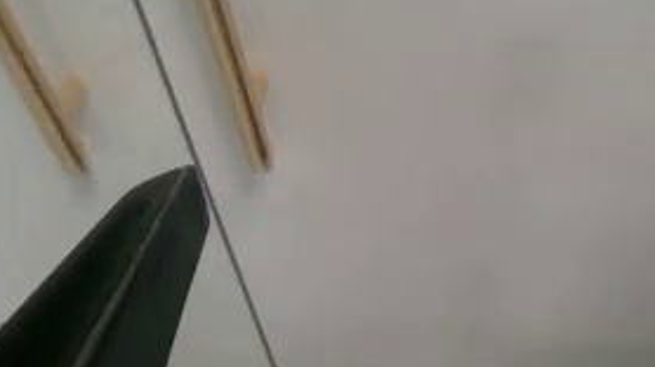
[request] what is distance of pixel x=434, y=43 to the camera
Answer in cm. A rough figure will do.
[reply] 31
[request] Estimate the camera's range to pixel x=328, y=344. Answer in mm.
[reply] 502
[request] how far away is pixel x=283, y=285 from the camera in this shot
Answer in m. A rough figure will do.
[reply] 0.45
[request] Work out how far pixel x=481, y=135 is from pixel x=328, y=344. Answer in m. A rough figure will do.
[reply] 0.21
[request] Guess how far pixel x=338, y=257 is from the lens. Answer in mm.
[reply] 429
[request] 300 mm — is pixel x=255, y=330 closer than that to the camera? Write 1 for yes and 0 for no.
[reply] 0
